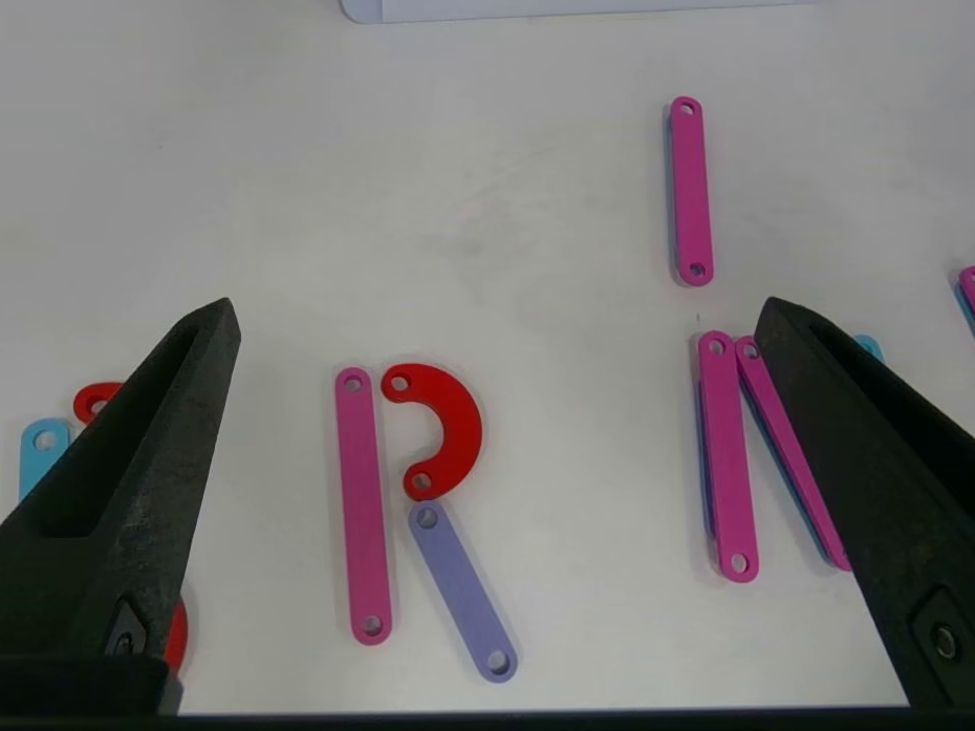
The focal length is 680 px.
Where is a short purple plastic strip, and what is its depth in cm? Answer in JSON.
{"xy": [431, 528], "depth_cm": 32.0}
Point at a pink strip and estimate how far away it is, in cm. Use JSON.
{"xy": [356, 435], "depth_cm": 32.9}
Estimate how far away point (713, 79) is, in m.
0.457
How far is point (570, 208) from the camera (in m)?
0.402
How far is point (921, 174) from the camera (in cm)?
44.8
